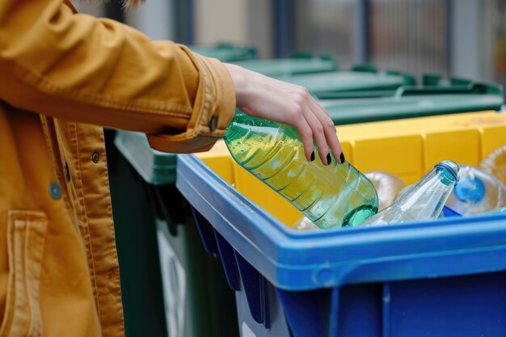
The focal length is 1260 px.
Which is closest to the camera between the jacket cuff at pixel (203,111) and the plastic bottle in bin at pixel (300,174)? The jacket cuff.
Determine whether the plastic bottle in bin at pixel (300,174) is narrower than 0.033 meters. No.
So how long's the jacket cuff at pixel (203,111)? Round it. 12 centimeters.
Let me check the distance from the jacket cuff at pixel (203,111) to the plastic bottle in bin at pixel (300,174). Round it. 33 centimeters.
